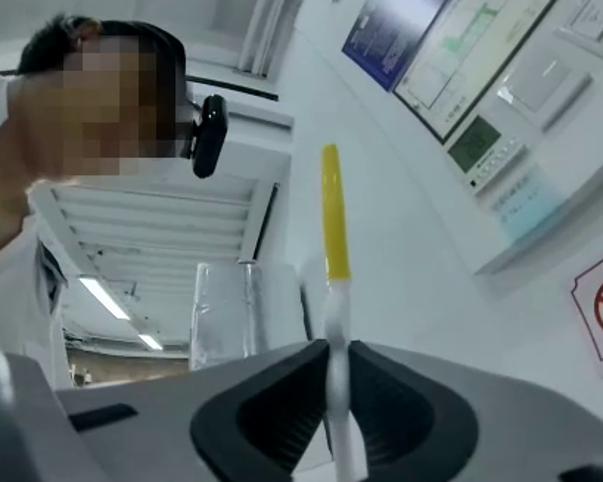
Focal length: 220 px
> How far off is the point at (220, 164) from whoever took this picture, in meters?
about 1.228 m
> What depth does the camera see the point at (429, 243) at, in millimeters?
about 339 mm
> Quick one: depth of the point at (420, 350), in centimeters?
about 32.9 cm
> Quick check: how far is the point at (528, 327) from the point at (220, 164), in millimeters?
about 1397 mm
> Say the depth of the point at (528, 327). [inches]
about 6.9 in
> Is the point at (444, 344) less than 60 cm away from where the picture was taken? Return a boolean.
true
